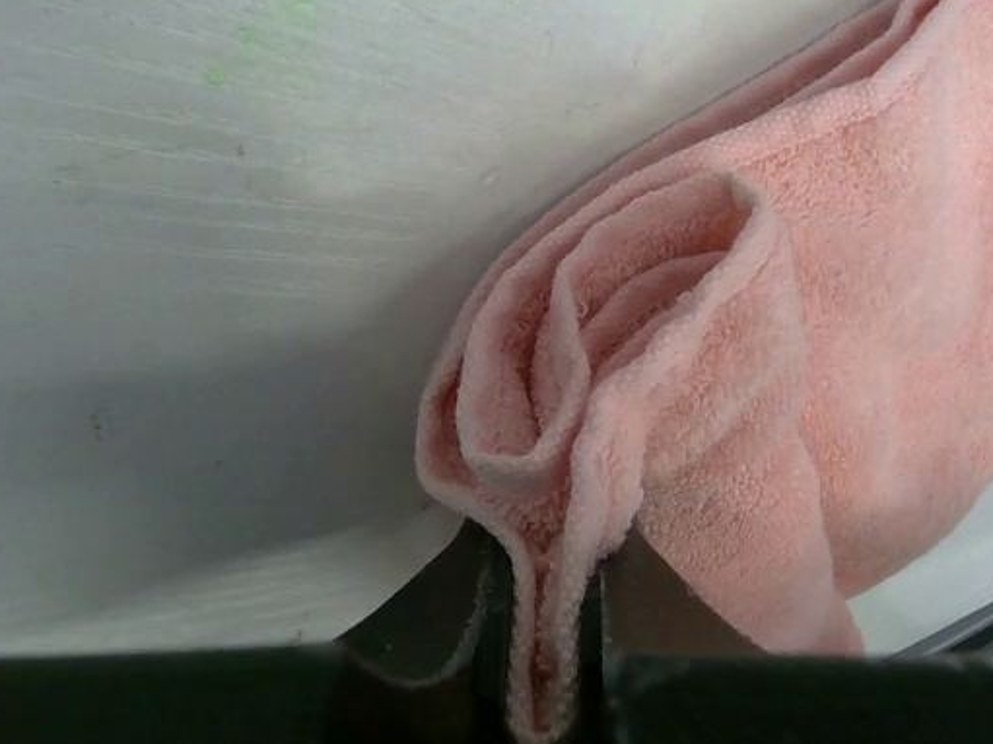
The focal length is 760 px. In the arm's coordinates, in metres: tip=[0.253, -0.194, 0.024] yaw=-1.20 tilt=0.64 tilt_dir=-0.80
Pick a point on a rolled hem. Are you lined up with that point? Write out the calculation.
Rolled hem: at (560, 529)
Spot straight below the gripper: (524, 436)
Error right in the picture ≈ -0.019 m, after correcting for the viewing angle (in raw pixels, the point is right of the landing spot)
Error up in the picture ≈ 0.025 m, after correcting for the viewing angle (in raw pixels, the point is below the landing spot)
Picture right, in the arm's axes = (cos(yaw), sin(yaw)) = (cos(-1.20), sin(-1.20)) = (0.362, -0.932)
Picture up, in the arm's axes = (-sin(yaw), cos(yaw)) = (0.932, 0.362)
Move = error right × picture right + error up × picture up = -0.019 × (0.362, -0.932) + 0.025 × (0.932, 0.362) = (0.016, 0.027) m
Target = tip + move = (0.253, -0.194) + (0.016, 0.027) = (0.269, -0.167) m
Length of the move = √(0.016² + 0.027²) = 0.031 m
Lined up (within 0.02 m)? 0.031 ≥ 0.02, so no
